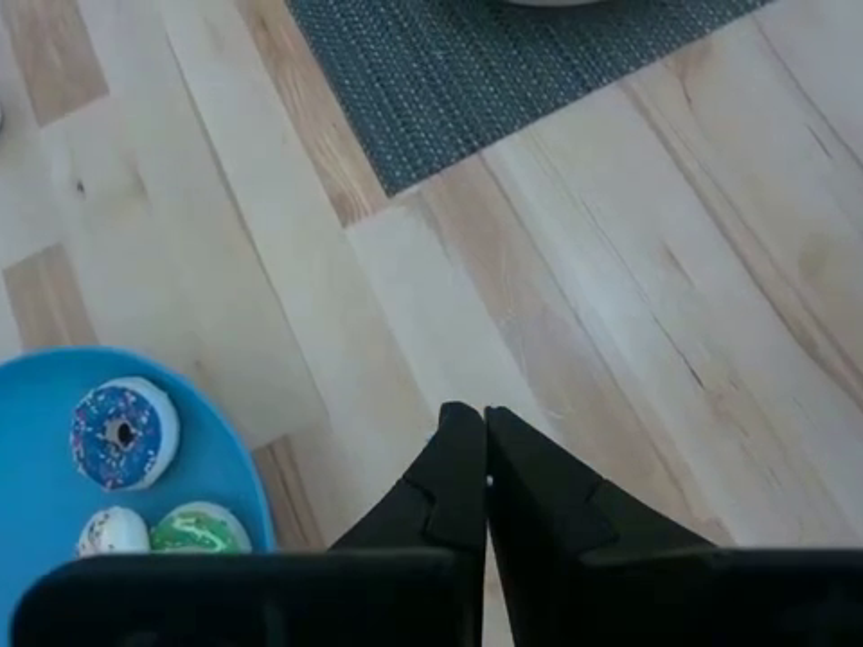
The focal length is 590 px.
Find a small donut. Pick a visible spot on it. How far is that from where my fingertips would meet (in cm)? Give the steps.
Where the fingertips would meet: pixel (483, 426), depth ≈ 10.9 cm
Small donut: pixel (126, 425), depth ≈ 25.5 cm
Ahead = object depth - fingertip depth = 25.5 - 10.9 = 14.6 cm
Right of the fingertips ≈ -14.2 cm
Down from the fingertips ≈ 2.4 cm
Straight-line distance = sqrt(ahead^2 + right^2 + down^2) = sqrt(14.6^2 + (-14.2)^2 + 2.4^2) = 20.5 cm
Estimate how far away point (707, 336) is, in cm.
25.6
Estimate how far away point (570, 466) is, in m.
0.079
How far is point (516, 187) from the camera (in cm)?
28.5
